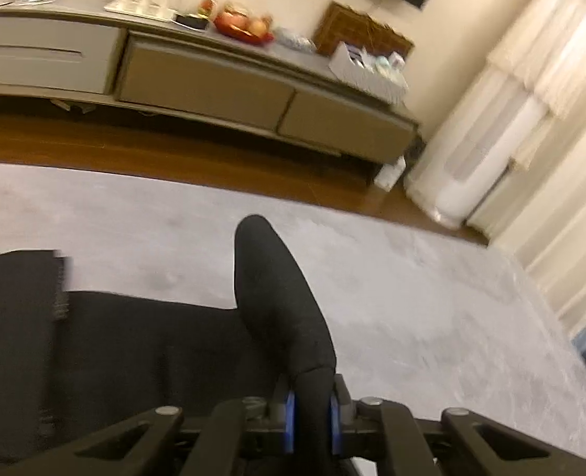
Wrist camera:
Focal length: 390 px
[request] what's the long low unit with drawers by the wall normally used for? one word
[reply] Storage
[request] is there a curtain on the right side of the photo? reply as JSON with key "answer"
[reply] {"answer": "yes"}
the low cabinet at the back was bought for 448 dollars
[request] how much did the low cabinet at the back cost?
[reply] 448 dollars
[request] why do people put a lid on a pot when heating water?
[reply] It keeps the heat in so the water boils faster.
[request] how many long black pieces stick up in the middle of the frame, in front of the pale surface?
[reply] just one
[request] Which one is more distant from the lens: the spot seen at (99, 357) or the surface at (516, 445)?
[reply] spot seen at (99, 357)
